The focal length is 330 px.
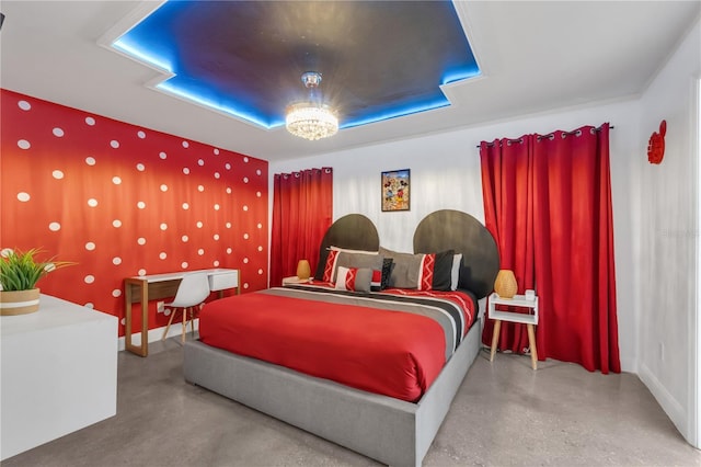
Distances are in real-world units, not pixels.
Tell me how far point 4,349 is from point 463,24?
2233 millimetres

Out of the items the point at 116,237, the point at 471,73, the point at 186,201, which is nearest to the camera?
the point at 471,73

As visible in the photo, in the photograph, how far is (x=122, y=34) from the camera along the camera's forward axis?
6.25 ft

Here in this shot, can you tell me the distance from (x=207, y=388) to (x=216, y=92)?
95.6 inches

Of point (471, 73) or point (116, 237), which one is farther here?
point (116, 237)

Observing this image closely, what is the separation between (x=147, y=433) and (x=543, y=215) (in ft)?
11.6

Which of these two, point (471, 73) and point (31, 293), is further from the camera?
point (471, 73)

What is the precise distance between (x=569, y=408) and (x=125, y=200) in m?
4.24

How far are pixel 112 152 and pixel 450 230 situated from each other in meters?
3.58

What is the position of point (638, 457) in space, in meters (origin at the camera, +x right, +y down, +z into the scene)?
(1.54, 1.20, 1.75)

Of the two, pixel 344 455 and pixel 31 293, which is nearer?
pixel 31 293

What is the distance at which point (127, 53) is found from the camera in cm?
214

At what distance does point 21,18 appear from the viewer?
178 cm

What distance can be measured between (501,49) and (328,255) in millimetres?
2881

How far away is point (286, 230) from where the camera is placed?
479 centimetres

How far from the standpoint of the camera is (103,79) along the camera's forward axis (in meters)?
2.46

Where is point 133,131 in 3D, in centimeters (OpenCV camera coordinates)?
(-226, -106, 341)

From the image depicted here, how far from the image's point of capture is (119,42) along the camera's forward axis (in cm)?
214

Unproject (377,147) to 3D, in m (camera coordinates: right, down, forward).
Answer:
(0.34, -1.09, 4.16)

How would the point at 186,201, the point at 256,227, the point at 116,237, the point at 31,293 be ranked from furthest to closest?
the point at 256,227 → the point at 186,201 → the point at 116,237 → the point at 31,293

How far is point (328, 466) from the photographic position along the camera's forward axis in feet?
5.56

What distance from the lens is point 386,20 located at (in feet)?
6.28

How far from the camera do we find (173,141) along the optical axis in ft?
12.3
